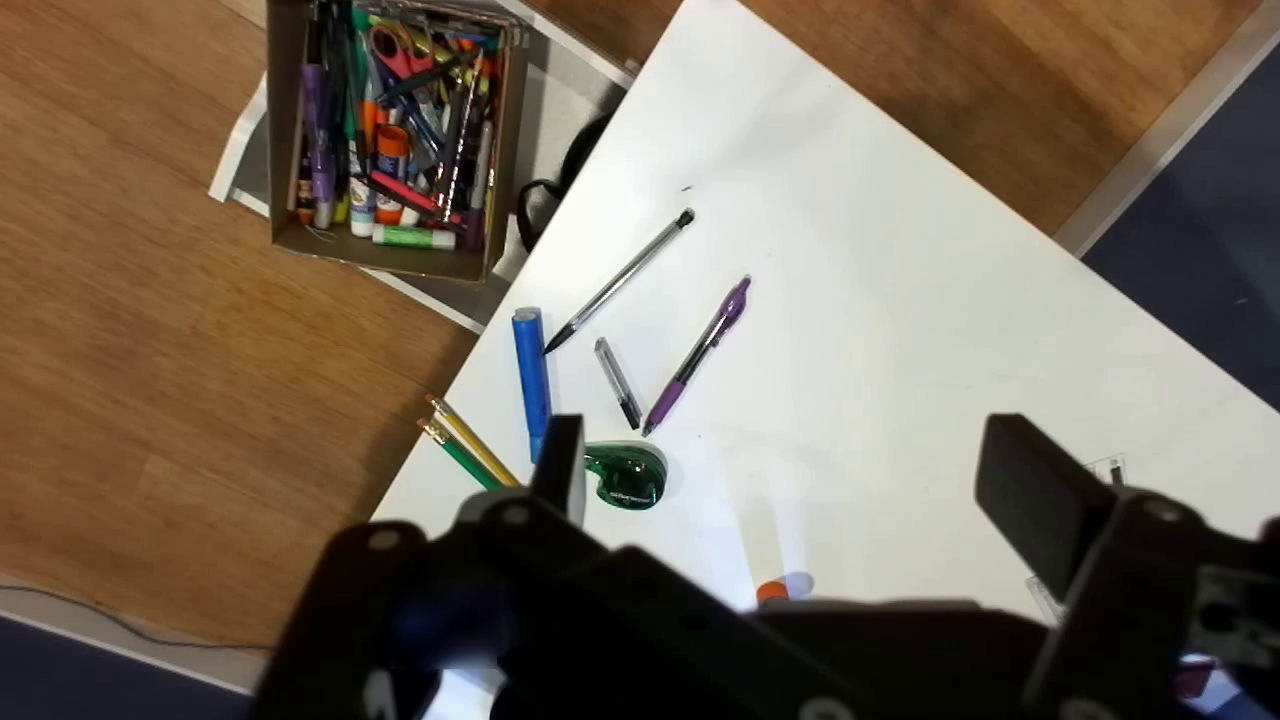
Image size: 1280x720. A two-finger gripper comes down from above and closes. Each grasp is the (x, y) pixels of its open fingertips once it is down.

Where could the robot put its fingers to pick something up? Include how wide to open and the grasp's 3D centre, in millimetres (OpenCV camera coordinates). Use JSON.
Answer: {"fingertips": [[508, 368], [562, 365]], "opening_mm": 39, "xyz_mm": [-79, 1, 524]}

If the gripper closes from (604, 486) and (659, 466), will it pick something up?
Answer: No

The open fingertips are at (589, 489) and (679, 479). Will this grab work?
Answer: Yes

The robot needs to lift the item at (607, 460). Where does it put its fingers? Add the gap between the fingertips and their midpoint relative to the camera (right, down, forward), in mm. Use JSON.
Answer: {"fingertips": [[586, 472], [680, 477]], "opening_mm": 72, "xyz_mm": [-9, 84, 560]}

